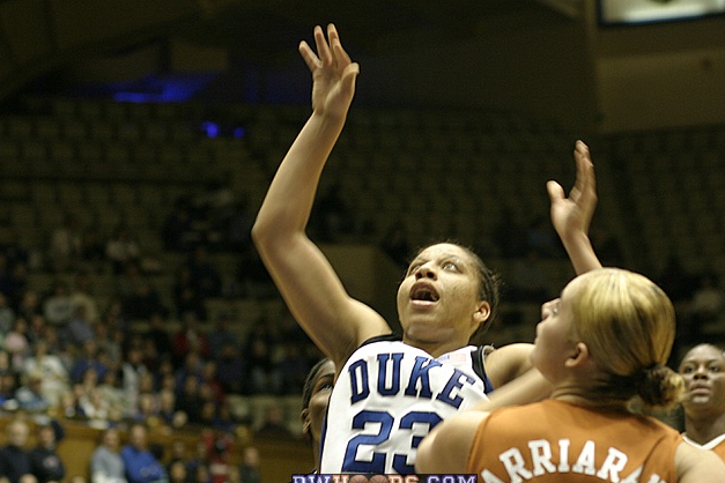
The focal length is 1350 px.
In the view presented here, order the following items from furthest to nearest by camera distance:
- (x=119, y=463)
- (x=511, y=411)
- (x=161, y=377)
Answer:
(x=161, y=377) → (x=119, y=463) → (x=511, y=411)

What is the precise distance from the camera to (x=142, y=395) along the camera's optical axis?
13.1 m

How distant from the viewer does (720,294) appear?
60.3 ft

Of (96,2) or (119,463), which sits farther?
(96,2)

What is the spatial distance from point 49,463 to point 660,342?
9.36 m

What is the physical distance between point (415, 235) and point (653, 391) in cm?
1688

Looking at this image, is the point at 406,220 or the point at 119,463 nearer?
the point at 119,463

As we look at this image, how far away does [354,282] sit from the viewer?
706 inches

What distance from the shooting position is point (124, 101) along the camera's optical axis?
69.6 ft

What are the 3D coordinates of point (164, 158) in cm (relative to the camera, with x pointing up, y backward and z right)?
(121, -1976, -288)

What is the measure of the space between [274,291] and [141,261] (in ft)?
5.86

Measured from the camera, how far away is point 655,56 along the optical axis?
72.3 ft

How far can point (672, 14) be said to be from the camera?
588 inches

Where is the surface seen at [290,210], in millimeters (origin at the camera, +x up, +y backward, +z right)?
(74, -3265, -173)

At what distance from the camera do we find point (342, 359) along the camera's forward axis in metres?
3.37

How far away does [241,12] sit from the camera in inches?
754

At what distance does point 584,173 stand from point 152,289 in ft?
44.4

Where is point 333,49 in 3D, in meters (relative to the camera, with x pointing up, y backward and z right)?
(0.47, -3.27, -0.07)

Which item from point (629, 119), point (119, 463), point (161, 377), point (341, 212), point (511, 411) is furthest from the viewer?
point (629, 119)

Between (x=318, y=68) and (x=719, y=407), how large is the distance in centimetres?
255

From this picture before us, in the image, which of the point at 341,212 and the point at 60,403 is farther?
the point at 341,212

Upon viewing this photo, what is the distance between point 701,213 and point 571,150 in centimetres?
229

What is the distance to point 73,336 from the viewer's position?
551 inches
